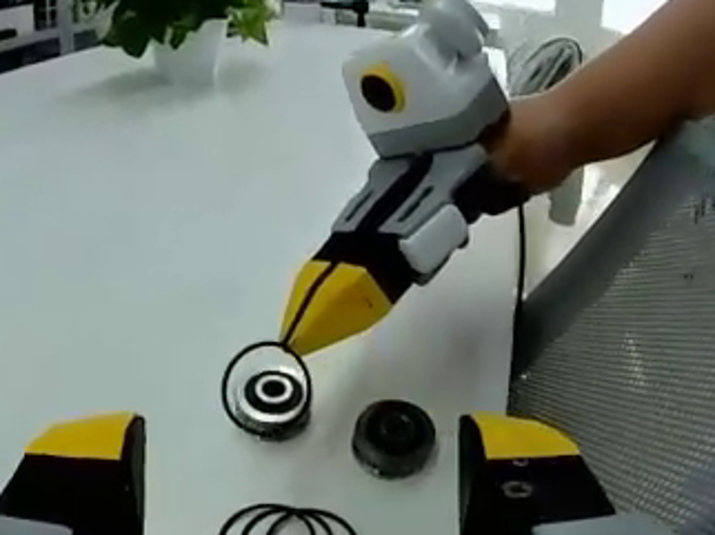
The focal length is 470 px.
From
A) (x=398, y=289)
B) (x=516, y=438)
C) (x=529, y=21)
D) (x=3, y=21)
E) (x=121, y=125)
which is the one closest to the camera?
(x=516, y=438)

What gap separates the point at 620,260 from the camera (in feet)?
0.94

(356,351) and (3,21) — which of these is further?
(3,21)

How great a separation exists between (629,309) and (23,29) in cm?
280.7

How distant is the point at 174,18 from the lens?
698mm

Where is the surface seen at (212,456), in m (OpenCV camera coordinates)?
(-0.073, 0.101, 0.225)

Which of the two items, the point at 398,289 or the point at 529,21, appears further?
the point at 529,21

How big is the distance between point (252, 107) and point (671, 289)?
64.6cm

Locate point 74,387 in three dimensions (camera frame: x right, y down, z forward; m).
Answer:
(-0.167, 0.078, 0.240)

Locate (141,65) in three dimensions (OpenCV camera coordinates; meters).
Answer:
(-0.495, -0.454, 0.925)

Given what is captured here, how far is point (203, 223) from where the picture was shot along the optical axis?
0.41 metres

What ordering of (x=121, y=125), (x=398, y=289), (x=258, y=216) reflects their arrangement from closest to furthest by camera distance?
(x=398, y=289) < (x=258, y=216) < (x=121, y=125)

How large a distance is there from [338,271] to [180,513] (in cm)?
14.1

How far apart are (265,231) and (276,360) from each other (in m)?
0.15

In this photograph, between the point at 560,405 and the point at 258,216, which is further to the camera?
the point at 258,216

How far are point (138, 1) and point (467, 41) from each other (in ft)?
2.35

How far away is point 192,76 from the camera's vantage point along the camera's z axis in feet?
2.60

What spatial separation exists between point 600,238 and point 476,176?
148 mm

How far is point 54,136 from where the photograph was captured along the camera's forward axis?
55.1 centimetres

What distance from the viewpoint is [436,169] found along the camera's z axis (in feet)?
0.77

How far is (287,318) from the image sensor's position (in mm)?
224

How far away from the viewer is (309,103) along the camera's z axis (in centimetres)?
74.6

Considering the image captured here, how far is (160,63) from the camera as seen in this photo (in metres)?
0.78
